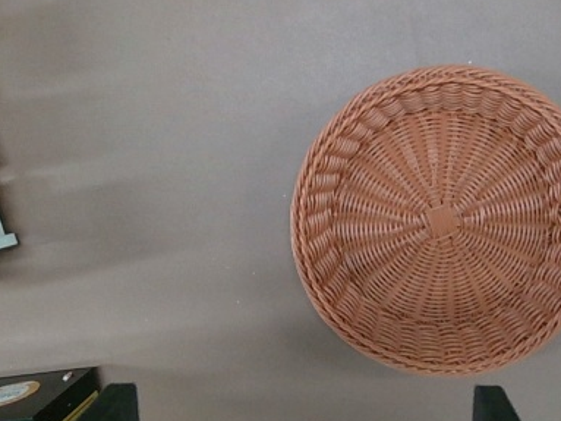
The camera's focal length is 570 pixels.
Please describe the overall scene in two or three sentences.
The photo shows a round, reddish-brown woven basket, apparently empty, viewed from above on the right side. Part of a dark, box-like object with a pale oval label is visible in the lower left corner, and a small pale object is cut off at the left edge. Two dark gripper tips appear along the bottom edge.
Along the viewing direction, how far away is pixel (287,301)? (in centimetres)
60.8cm
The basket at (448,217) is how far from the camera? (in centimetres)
55.2cm
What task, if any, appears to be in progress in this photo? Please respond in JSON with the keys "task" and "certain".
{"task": "unclear; possibly placing something into or picking up the woven container", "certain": false}
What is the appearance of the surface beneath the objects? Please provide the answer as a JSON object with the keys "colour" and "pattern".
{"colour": "grey", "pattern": "plain"}
